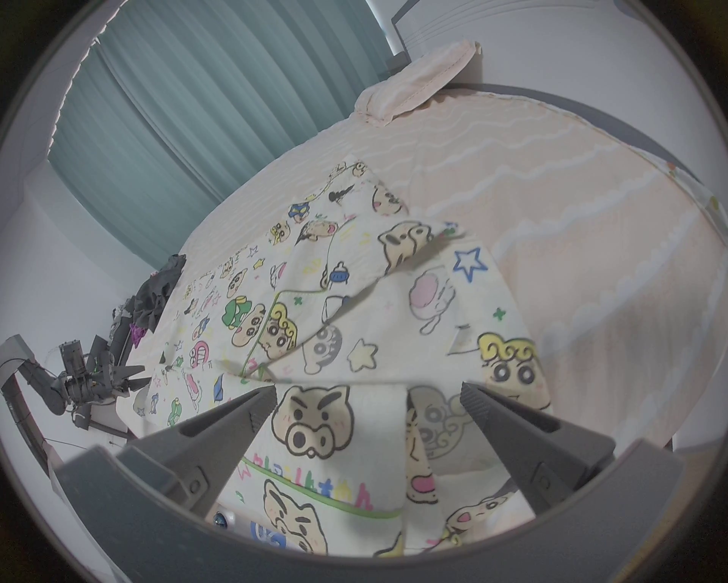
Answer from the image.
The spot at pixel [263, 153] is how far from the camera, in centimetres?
119.3 cm
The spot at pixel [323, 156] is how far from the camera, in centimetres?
49.0 cm
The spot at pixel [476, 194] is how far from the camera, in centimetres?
16.3 cm
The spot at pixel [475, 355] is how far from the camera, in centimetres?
9.7 cm
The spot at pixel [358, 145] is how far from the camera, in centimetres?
40.3 cm
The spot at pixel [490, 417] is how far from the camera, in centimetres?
6.1 cm
